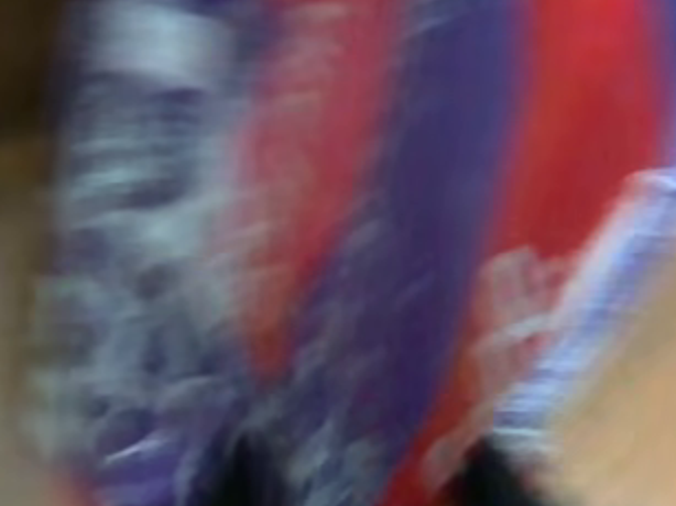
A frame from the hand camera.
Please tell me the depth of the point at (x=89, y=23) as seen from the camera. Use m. 0.150 meters.
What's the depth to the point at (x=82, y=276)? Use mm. That's 156 millimeters.
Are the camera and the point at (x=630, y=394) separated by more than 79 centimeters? no
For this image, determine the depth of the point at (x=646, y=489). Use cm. It's 45.3 centimeters away.
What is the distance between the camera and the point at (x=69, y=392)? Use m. Roughly 0.163 meters from the viewpoint.
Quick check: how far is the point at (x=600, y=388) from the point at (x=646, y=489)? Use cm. Roughly 12.6 centimeters.
